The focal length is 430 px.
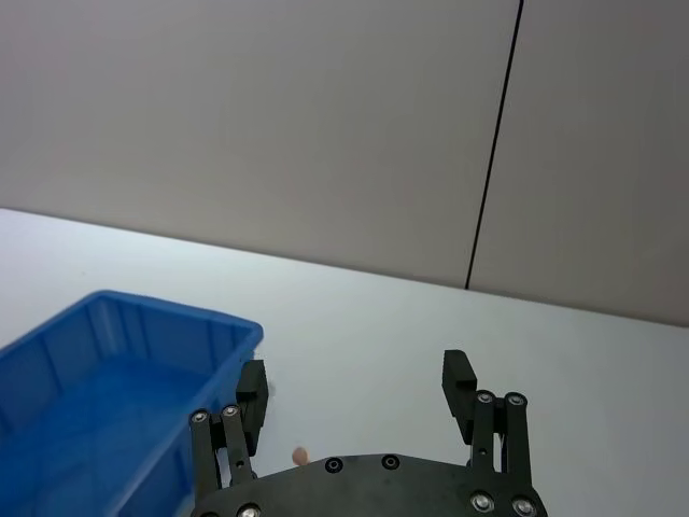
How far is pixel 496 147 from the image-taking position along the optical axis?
0.492 metres

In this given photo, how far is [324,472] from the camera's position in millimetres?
103

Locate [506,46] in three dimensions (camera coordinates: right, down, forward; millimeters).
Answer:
(174, -225, 447)

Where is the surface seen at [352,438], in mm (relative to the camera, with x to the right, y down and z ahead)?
(8, 149, 351)

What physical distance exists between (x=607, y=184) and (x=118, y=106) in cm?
65.5

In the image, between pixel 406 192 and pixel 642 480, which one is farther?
pixel 406 192

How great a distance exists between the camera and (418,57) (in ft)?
1.566

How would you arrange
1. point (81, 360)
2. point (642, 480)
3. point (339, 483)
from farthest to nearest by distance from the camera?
point (81, 360), point (642, 480), point (339, 483)

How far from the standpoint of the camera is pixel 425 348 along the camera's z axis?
460 millimetres

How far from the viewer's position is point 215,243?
67.3cm

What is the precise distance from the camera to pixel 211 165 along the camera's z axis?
2.018 ft

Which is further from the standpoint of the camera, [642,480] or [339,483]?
[642,480]

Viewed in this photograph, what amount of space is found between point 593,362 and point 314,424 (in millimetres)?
304

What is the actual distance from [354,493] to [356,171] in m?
0.490

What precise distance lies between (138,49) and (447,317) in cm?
54.4

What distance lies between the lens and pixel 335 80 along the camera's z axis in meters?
0.515

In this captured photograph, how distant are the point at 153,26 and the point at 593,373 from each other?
67.3cm

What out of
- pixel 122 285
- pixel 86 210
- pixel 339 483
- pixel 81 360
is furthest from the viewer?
pixel 86 210

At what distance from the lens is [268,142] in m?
0.576

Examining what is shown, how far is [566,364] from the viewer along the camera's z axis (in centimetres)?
44.2

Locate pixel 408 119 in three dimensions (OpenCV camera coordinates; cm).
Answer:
(7.9, -16.8, 50.9)

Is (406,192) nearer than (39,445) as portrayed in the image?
No

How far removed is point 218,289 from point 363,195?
0.227 m
